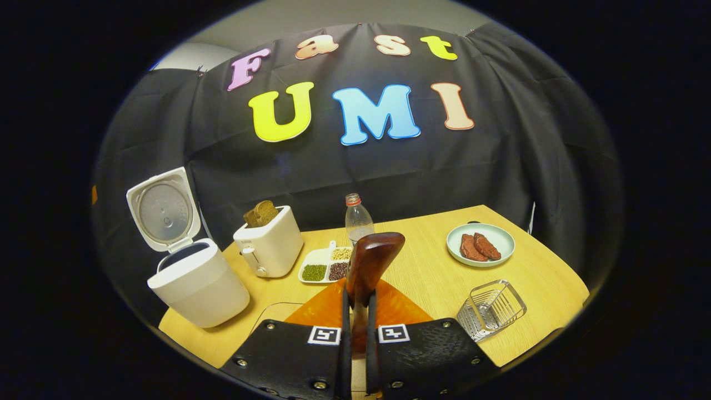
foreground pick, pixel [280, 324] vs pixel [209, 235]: pixel [280, 324]
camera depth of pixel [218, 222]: 0.76 metres
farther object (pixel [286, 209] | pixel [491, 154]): pixel [491, 154]
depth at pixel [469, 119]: 0.62 metres
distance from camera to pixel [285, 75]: 0.59 metres
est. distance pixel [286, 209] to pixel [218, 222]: 0.60 metres
